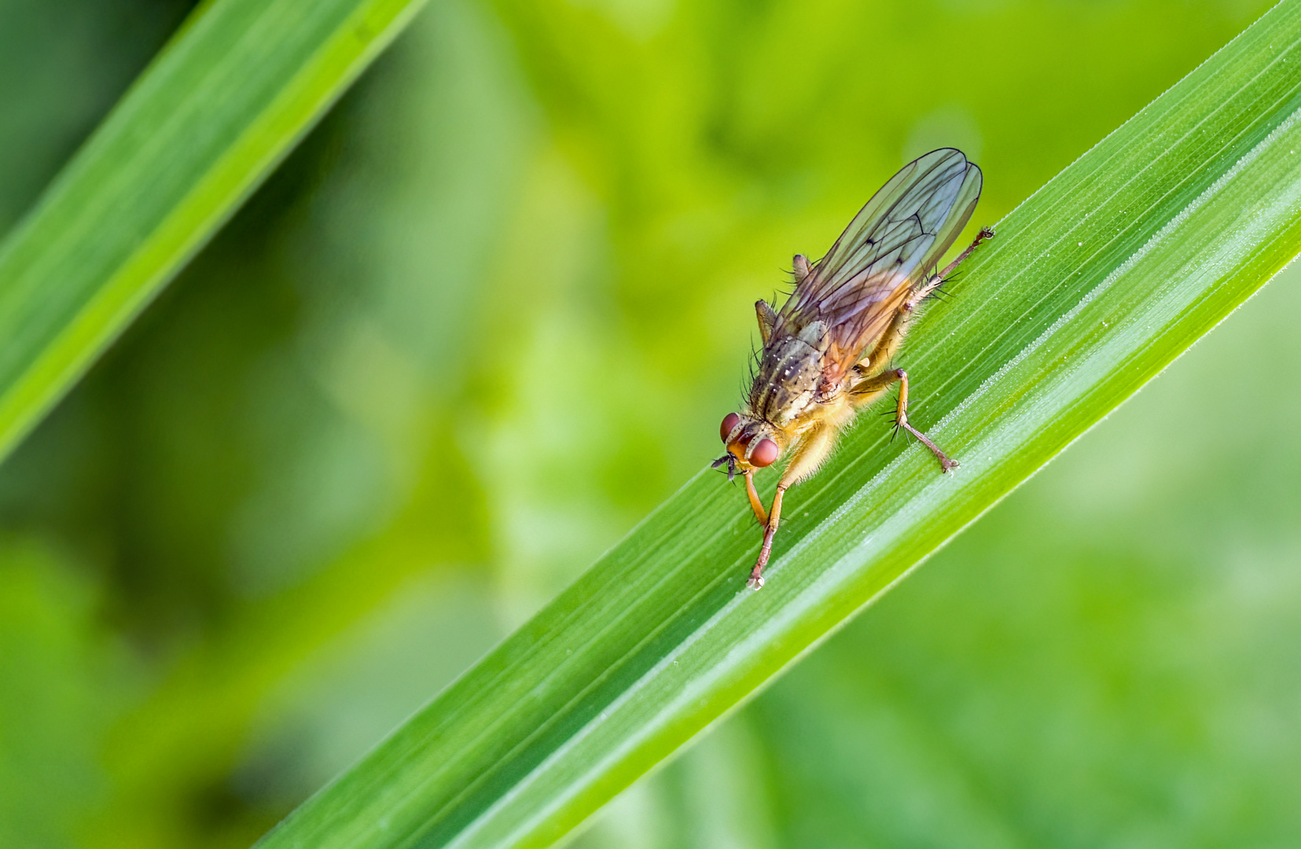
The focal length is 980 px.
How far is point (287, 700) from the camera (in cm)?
2.8
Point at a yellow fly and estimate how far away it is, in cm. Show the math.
Location: (847, 328)
Edge pixels: (750, 586), (957, 152)
Size in pixels = √((957 - 750)² + (586 - 152)²) = 481 px
Actual size ≈ 1.3 cm
Depth = focal length × actual size / size in pixels = 980 × 1.3 / 481 = 2.6 cm
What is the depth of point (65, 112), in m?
0.027
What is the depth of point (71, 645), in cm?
2.7
